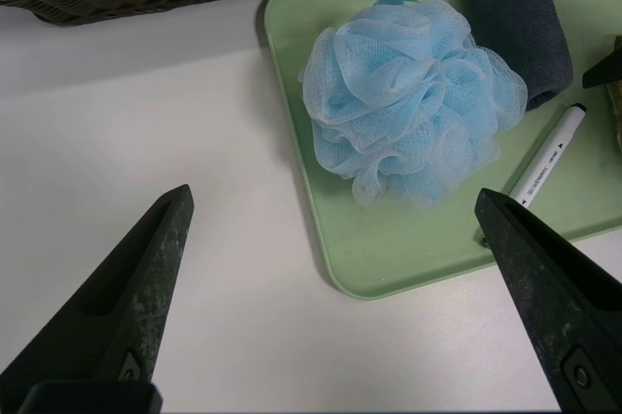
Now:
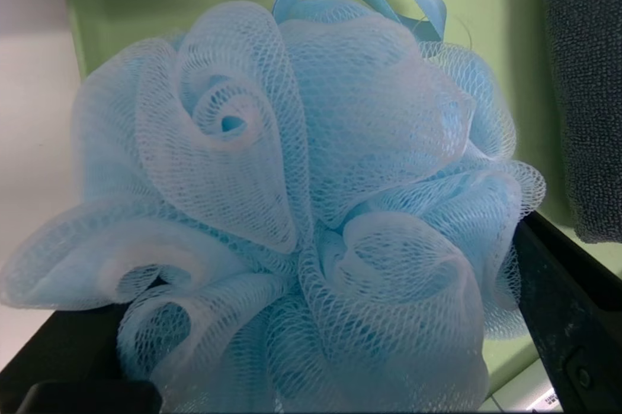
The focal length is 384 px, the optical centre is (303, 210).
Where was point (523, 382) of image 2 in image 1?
[516, 191]
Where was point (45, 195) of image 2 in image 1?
[247, 130]
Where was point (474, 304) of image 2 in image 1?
[484, 64]
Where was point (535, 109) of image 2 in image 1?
hidden
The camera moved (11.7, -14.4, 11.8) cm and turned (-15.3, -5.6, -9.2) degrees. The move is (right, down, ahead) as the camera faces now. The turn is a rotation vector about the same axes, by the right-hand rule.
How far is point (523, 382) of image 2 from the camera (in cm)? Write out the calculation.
Same point in image 1: (516, 191)
Lens distortion: small
Corrected for the turn = (516, 191) rotated by (15.3, 5.6, 9.2) degrees = (587, 122)
Shift in y = 122 - 382 = -260 px
Pixels from centre = 122 - 210 = -88 px
Depth = (focal length × move down - pixels from centre × move ahead) / shift = (384 × (-14.4) - (-88) × 11.8) / (-260) = (-5529.6 - (-1038.4)) / (-260) = -4491.2 / (-260) = 17.3 cm
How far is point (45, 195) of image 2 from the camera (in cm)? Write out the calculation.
Same point in image 1: (247, 130)
Lens distortion: small
Corrected for the turn = (247, 130) rotated by (15.3, 5.6, 9.2) degrees = (305, 9)
Shift in x = 305 - 45 = 260 px
Pixels from centre = 305 - 303 = 2 px
Depth = (focal length × move right - pixels from centre × move ahead) / shift = (384 × 11.7 - 2 × 11.8) / 260 = (4492.8 - 23.6) / 260 = 4469.2 / 260 = 17.2 cm
